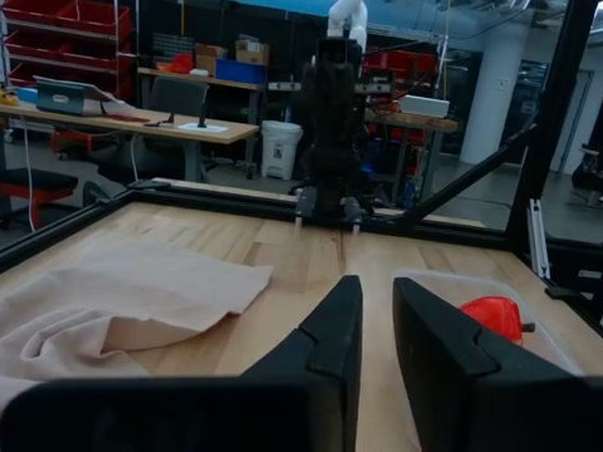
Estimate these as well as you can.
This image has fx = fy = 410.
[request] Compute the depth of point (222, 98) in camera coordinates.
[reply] 491.3 cm.
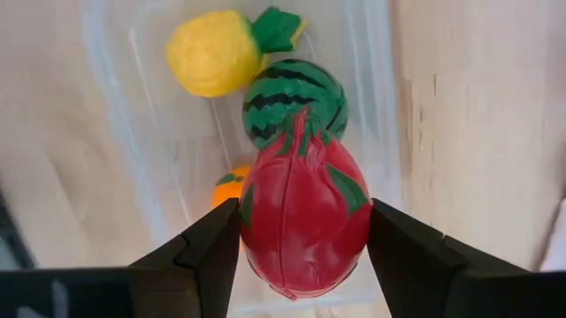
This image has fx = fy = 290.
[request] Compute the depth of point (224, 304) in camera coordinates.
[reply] 8.1 cm.
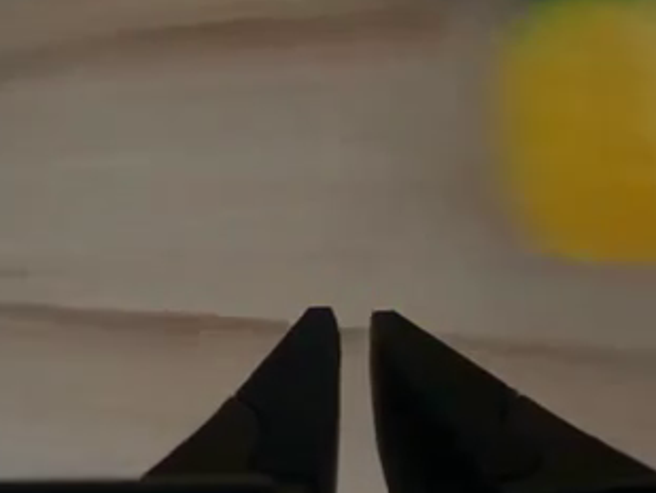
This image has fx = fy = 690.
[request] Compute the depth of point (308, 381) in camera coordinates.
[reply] 7.9 cm.
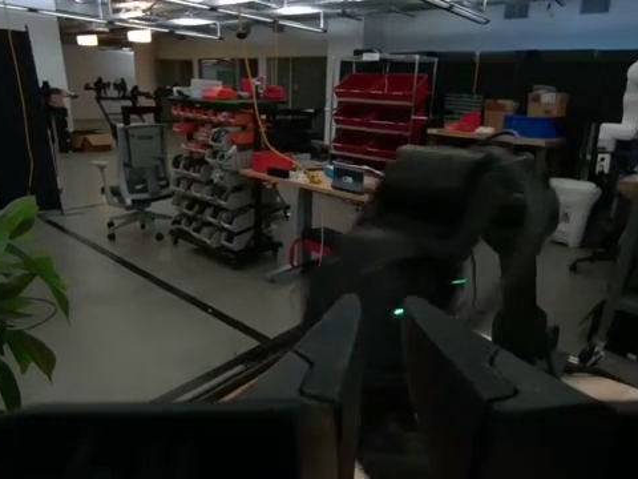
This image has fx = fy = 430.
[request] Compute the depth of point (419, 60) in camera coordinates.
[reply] 500.0 cm.
